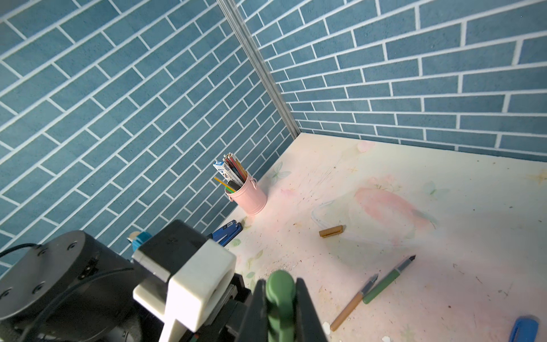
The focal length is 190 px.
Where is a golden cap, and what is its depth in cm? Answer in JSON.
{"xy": [331, 231], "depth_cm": 46.3}
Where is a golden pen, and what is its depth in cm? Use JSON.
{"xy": [353, 302], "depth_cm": 35.3}
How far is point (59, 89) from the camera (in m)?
0.447
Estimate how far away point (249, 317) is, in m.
0.070
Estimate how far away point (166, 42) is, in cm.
54.2
